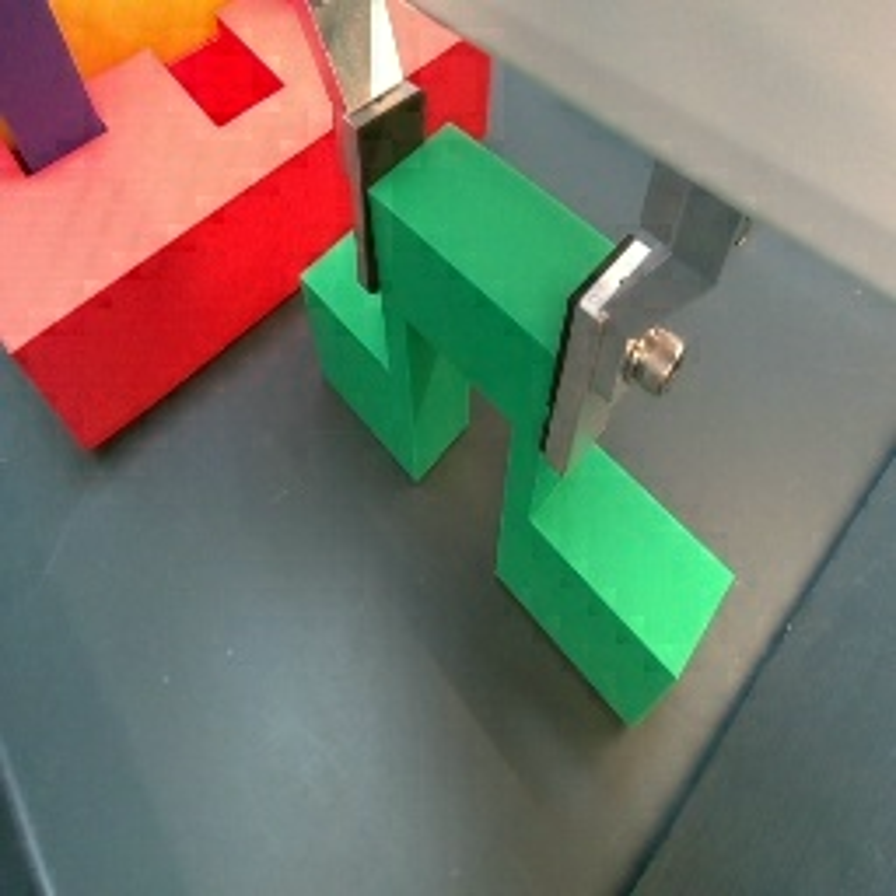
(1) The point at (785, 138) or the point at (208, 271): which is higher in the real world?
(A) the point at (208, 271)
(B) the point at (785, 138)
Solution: B
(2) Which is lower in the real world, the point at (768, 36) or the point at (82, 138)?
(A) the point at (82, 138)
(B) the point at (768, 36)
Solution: A
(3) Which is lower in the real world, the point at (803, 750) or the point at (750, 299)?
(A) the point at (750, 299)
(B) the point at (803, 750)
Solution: A
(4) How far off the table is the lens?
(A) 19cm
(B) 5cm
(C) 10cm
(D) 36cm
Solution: A
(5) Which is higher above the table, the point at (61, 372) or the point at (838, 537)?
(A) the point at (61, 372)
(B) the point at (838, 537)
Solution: A
